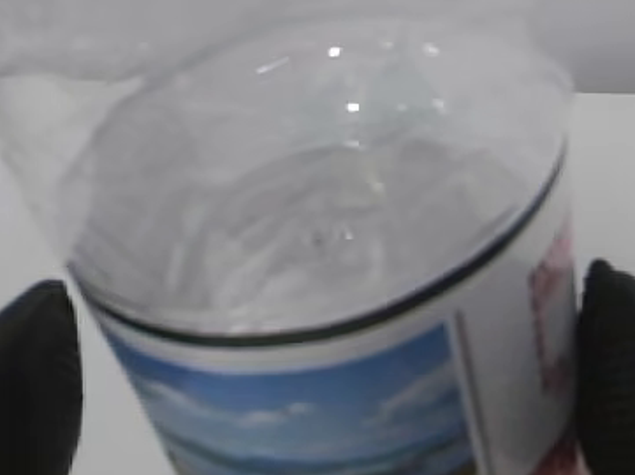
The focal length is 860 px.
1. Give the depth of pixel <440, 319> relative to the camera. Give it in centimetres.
The camera is 8.6 cm from pixel <440, 319>.
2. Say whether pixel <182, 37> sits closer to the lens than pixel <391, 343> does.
No
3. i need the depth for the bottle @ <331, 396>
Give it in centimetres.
The depth is 8.8 cm.
